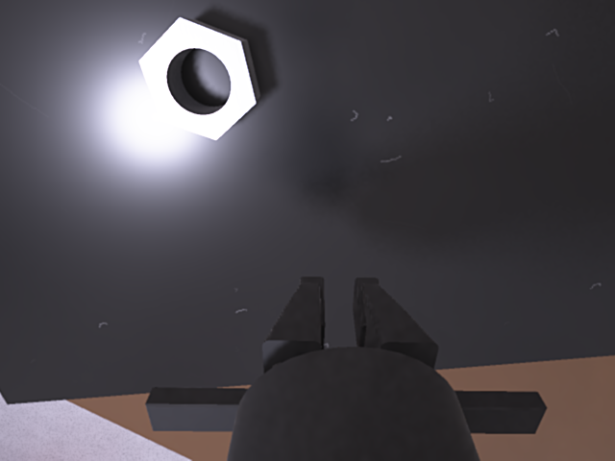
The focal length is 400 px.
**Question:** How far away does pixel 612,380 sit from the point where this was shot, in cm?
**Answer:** 26.1 centimeters.

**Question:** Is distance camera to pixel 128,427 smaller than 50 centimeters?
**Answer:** Yes.

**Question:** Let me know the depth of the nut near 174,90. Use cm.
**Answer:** 16.0 centimeters.

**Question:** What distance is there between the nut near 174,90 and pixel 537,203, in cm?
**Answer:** 18.1 centimeters.

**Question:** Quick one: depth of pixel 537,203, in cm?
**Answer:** 19.9 centimeters.

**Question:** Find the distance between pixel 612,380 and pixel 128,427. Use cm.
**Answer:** 33.2 centimeters.

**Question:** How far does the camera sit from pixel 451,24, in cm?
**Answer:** 16.2 centimeters.

